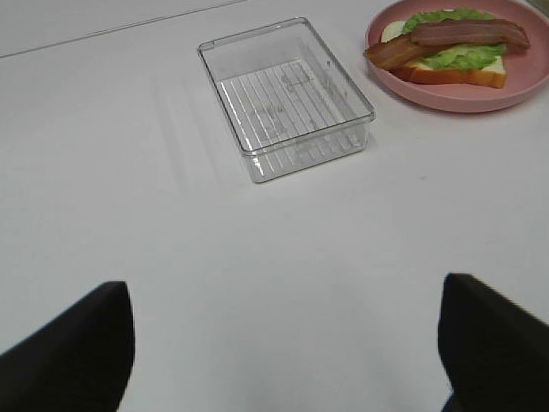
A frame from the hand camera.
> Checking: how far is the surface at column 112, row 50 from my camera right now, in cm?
63.6 centimetres
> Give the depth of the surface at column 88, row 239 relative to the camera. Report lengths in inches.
17.6 inches
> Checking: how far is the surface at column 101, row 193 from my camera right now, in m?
0.482 metres
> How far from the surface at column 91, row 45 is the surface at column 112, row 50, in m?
0.035 metres
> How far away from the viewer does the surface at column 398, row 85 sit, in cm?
51.8 centimetres
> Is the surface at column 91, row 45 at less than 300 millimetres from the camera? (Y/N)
N
